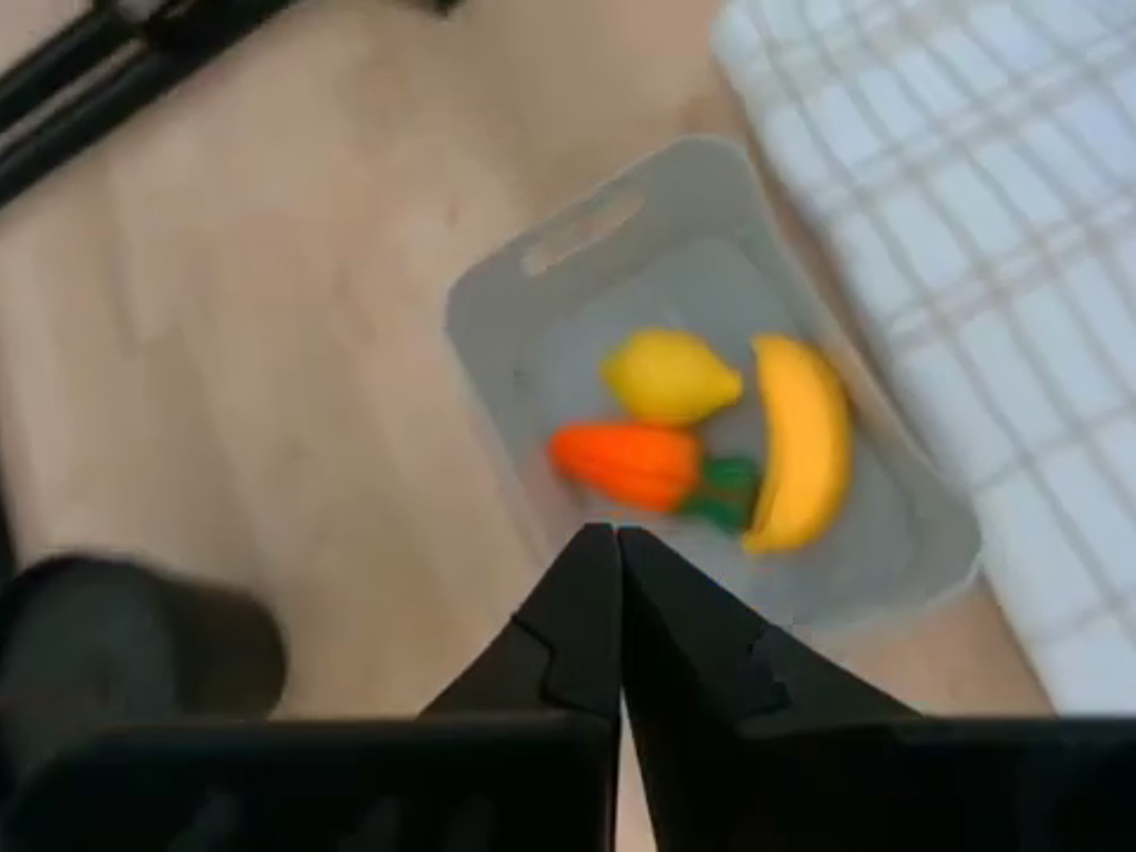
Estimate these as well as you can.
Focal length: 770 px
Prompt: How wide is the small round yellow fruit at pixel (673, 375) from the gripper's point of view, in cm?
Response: 4.5 cm

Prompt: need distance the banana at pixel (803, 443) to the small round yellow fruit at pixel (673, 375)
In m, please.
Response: 0.060 m

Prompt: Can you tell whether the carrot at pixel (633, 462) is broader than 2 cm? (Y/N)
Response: Y

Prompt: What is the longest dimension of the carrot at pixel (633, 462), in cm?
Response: 6.8 cm

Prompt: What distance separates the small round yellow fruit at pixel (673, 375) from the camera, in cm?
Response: 32.6 cm

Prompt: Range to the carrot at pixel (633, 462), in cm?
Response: 32.8 cm

